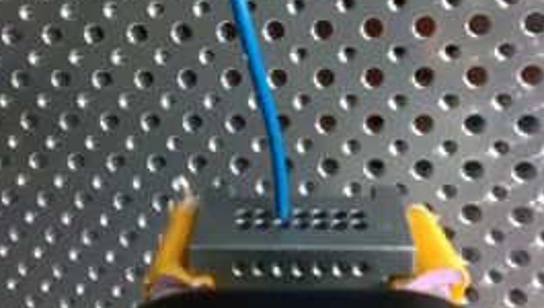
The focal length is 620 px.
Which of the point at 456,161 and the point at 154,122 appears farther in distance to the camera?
the point at 154,122

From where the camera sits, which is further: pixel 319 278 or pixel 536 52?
pixel 536 52

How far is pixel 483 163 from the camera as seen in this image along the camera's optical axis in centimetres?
25.3

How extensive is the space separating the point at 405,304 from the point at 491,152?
0.611 ft

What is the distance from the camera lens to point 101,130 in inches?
11.32

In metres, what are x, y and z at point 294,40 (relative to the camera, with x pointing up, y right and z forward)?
(0.047, 0.009, 0.251)

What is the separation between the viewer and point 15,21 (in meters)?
0.277

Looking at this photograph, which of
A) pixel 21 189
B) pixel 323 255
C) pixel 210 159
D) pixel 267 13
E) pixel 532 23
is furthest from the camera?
pixel 21 189

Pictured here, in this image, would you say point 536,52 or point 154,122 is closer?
point 536,52

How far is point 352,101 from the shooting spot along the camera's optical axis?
260 millimetres

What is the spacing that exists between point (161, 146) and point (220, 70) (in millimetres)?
48

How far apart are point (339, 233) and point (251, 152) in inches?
6.53

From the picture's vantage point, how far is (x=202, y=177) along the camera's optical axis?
285 millimetres

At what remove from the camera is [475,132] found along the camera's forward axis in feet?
0.822

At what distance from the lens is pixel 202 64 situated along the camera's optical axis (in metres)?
0.264

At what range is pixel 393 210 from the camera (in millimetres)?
116

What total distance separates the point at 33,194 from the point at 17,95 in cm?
5.1

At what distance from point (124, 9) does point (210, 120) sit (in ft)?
0.194

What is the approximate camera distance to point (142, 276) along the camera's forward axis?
0.313 m

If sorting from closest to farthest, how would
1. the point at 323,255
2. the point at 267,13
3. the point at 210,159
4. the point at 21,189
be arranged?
the point at 323,255, the point at 267,13, the point at 210,159, the point at 21,189

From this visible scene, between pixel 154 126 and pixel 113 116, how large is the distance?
2.0cm

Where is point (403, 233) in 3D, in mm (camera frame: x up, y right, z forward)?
(-14, 24, 111)

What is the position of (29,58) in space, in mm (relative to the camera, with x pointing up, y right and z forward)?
(43, -109, 282)
